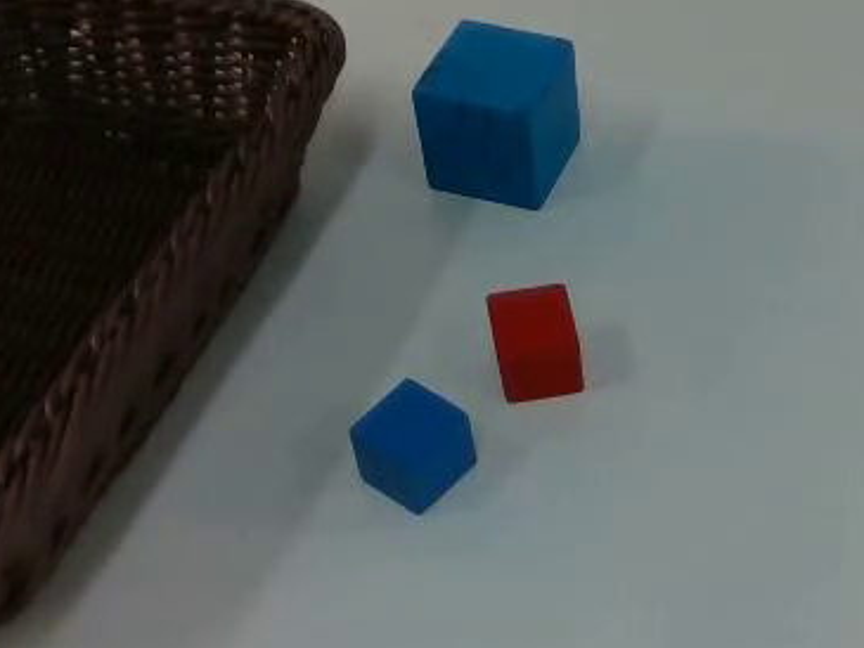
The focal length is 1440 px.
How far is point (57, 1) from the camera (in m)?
0.590
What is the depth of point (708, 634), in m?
0.456
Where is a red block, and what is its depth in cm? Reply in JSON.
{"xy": [533, 341], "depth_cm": 50.5}
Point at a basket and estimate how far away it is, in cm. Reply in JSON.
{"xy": [202, 251], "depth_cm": 50.5}
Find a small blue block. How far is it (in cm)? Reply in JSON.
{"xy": [413, 445], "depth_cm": 47.7}
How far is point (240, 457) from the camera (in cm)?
51.3
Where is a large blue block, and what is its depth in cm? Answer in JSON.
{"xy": [498, 112], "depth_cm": 55.9}
